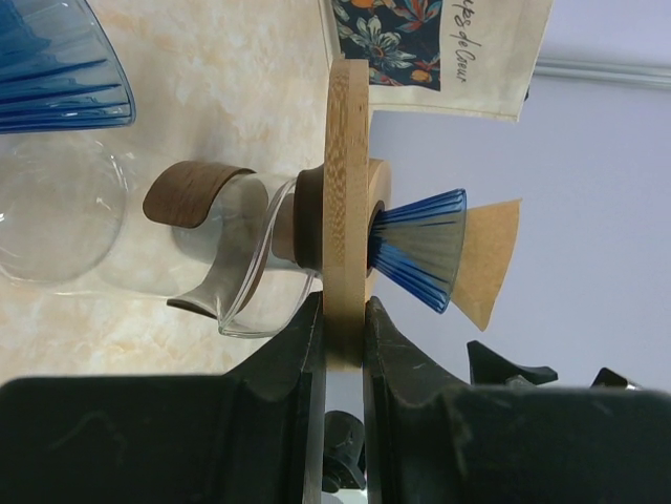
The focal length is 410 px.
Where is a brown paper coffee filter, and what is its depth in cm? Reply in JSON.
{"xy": [490, 238], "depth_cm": 25.8}
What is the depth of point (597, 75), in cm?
82.0
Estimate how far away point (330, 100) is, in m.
0.117
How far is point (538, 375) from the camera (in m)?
0.466
